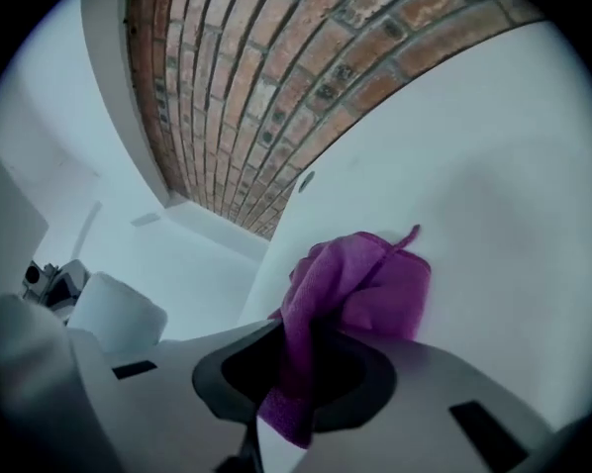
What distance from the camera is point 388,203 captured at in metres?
0.124

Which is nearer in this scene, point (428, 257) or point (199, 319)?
point (428, 257)

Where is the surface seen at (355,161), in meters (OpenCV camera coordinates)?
(0.091, -0.115, 0.207)

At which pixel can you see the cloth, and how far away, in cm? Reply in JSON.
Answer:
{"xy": [364, 283], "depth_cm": 10.4}

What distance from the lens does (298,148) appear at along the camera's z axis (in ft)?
1.293

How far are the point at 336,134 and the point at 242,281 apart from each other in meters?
1.089

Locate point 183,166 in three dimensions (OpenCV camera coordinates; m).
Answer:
(-0.576, -0.369, 0.629)

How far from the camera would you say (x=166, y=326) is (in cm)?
76.2

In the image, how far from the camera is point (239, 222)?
1.083 metres

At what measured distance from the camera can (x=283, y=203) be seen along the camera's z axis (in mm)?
671

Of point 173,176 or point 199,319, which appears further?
point 199,319

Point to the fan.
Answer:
(119, 312)

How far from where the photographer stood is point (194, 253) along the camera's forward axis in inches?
38.51

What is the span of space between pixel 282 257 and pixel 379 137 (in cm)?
25.6

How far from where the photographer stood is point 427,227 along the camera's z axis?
84 mm

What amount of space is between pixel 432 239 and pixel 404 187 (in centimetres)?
5.9

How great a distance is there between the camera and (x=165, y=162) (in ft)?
2.061

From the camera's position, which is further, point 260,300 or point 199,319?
point 199,319

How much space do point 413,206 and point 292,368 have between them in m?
0.156
